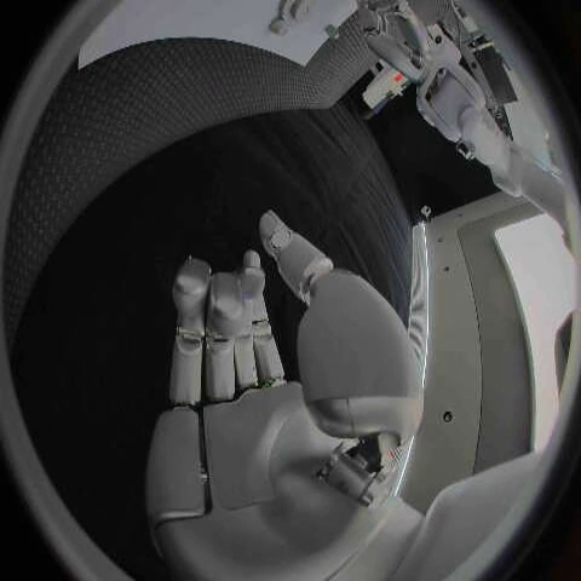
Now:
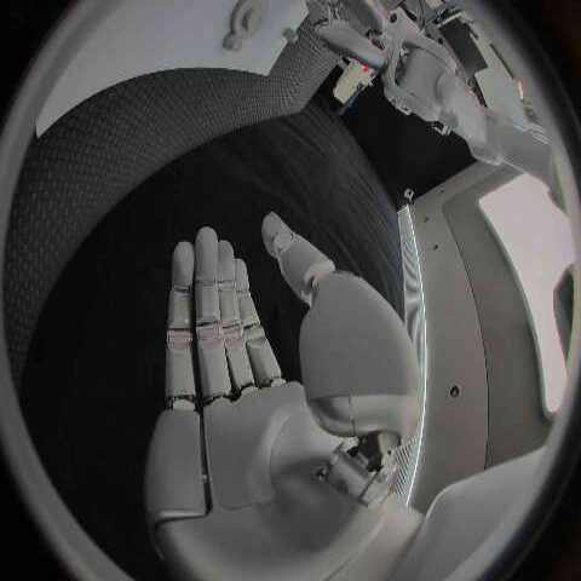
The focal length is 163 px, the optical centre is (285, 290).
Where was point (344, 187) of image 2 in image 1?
[363, 191]
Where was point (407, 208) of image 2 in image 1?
[422, 225]
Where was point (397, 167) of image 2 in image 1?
[417, 182]
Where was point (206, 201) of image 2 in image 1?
[227, 180]
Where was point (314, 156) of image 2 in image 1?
[337, 156]
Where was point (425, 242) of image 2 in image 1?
[436, 262]
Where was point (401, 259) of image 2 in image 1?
[411, 274]
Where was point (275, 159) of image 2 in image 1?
[299, 151]
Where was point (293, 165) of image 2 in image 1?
[316, 160]
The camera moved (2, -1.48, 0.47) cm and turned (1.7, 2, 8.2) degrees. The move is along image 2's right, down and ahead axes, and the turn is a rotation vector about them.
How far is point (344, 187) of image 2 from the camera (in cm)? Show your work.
Same point in image 1: (363, 191)
Lens distortion: too large to triangulate
Depth by eye ≈ 132.0 cm
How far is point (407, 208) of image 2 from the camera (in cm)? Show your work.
Same point in image 1: (422, 225)
Lens distortion: too large to triangulate
Depth by eye ≈ 230.8 cm
